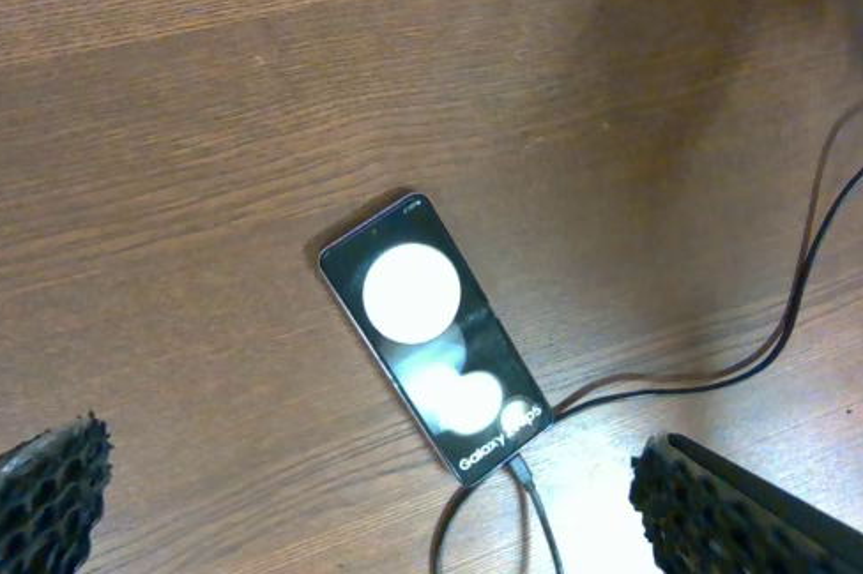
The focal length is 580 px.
How long is the phone, measured along its longest visible side?
Options: 162 mm | 308 mm
Answer:
162 mm
How wide is the phone, for grasping purposes?
Options: 13 mm | 70 mm | 40 mm | 23 mm
Answer:
70 mm
